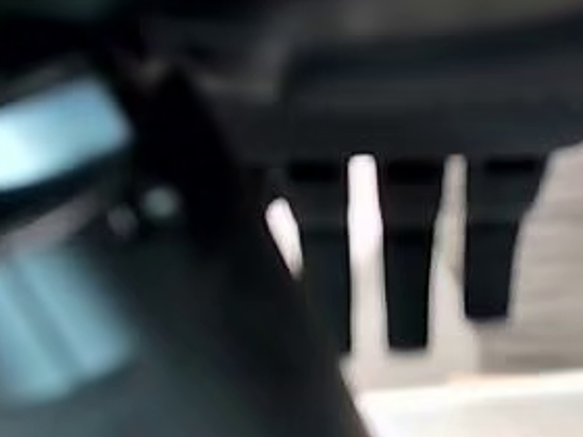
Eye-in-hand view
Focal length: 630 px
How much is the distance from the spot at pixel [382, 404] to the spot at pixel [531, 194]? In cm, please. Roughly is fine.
31 cm.
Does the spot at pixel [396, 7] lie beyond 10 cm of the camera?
No.
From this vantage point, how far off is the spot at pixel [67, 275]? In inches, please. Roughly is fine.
3 in.
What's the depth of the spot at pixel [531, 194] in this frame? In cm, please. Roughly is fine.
12 cm.
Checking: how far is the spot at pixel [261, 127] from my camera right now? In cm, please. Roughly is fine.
10 cm.
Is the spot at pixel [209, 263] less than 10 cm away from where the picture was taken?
Yes.
